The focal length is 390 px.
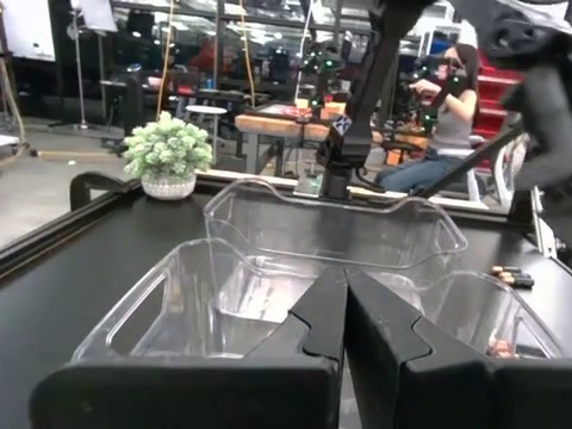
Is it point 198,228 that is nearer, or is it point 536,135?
point 536,135

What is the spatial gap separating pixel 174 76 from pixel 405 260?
297.0 cm

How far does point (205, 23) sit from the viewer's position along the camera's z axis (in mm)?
3393

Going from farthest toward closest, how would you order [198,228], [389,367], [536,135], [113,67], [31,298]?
[113,67] > [198,228] > [31,298] > [536,135] > [389,367]

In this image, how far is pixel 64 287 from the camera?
0.473 meters

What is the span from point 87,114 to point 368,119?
4.177m

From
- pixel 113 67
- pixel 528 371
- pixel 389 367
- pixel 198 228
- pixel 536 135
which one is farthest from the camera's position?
pixel 113 67

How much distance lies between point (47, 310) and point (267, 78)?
2.975 m

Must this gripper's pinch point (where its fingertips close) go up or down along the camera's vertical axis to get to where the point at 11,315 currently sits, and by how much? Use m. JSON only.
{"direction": "down", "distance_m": 0.085}

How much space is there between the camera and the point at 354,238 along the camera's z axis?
556mm

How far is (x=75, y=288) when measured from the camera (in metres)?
0.472

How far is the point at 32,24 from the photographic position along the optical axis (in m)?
3.790

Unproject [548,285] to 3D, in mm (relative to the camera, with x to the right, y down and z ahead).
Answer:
(406, 110, 568)

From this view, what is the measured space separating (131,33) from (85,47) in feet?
1.766

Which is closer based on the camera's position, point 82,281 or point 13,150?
point 82,281

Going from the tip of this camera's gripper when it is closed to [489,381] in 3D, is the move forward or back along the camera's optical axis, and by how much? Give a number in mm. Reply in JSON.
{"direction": "back", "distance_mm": 75}

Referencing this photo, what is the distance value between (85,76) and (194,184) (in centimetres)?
390.3

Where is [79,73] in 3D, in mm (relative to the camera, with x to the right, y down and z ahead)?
(-2061, -1412, 3962)

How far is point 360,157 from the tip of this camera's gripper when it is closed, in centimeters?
65.6

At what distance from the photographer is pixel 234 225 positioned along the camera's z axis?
51.6 centimetres

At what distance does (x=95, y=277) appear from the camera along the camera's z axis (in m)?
0.499

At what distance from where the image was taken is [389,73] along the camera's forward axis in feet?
2.119

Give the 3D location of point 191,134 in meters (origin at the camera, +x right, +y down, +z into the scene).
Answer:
(-0.183, -0.157, 0.764)

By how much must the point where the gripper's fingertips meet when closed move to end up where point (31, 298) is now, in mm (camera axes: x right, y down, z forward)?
(-303, 74, 338)

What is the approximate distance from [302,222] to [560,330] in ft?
1.194

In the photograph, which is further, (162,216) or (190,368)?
(162,216)

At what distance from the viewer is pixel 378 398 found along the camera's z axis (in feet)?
0.224
